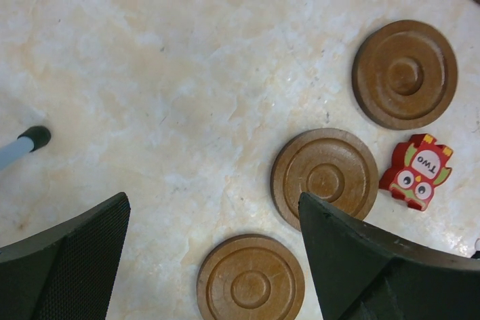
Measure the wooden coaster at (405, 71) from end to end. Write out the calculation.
Real size ≈ 10.8 cm
Edge pixels: (405, 20), (405, 129)
Apparent size = 129 − 20 = 109 px
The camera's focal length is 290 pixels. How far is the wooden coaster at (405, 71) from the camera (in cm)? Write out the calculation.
Distance from the camera = focal length × real size / apparent size = 290 × 10.8 / 109 = 28.7 cm
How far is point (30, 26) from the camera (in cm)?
26.7
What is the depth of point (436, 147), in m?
0.292
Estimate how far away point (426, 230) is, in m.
0.316
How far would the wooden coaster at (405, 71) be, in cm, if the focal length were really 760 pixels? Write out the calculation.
Distance from the camera = focal length × real size / apparent size = 760 × 10.8 / 109 = 75.3 cm
